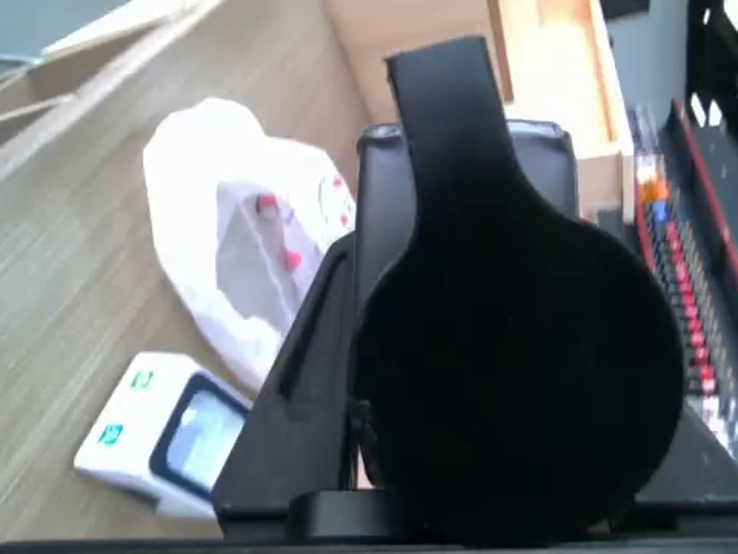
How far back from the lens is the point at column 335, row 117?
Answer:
The depth is 773 mm.
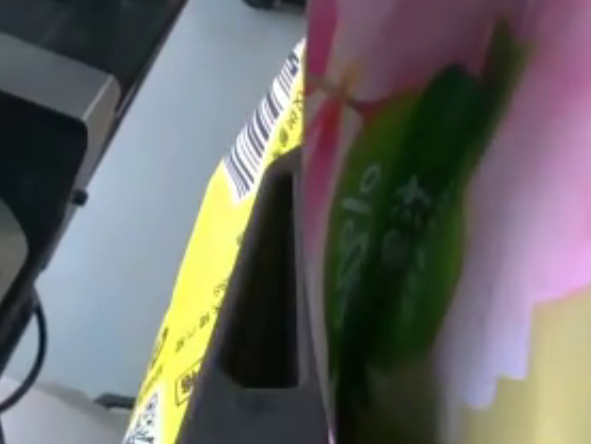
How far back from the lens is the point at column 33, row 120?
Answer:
The depth is 407 mm.
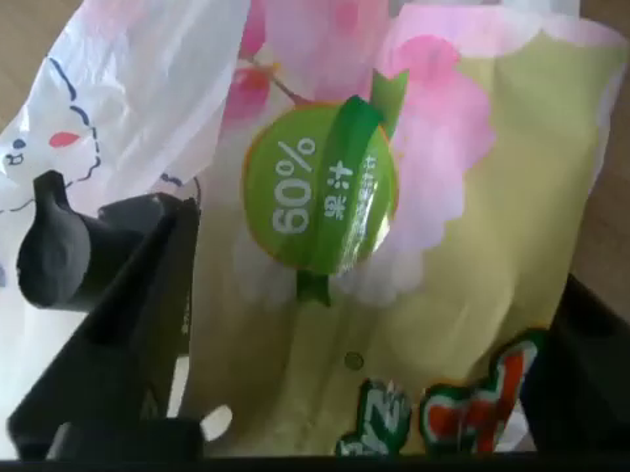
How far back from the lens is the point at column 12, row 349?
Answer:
The depth is 194 mm.
